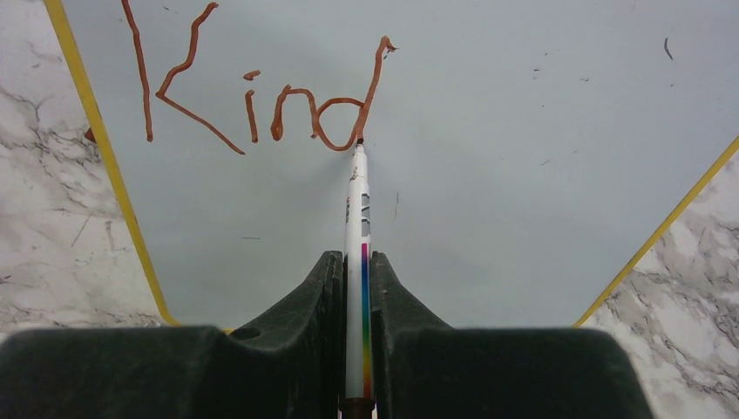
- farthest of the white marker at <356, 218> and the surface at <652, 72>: the surface at <652, 72>
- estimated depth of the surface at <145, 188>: 20.6 cm
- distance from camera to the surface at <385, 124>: 19.1 cm
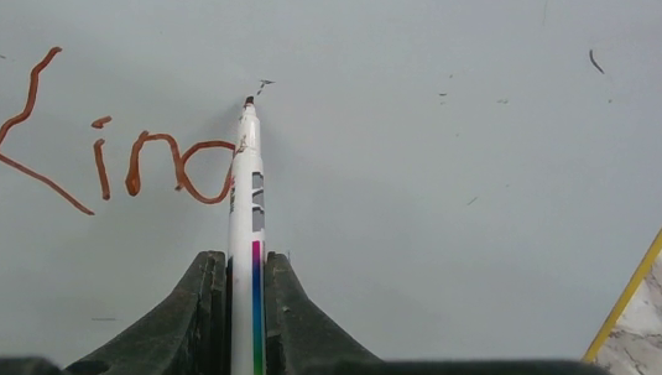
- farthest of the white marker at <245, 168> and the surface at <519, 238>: the surface at <519, 238>
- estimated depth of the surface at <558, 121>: 23.9 cm
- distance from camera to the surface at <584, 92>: 23.4 cm
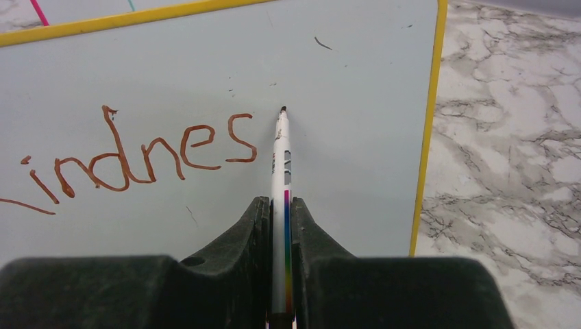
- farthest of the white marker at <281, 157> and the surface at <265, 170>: the surface at <265, 170>
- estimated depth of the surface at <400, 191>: 25.4 cm
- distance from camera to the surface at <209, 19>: 16.0 cm
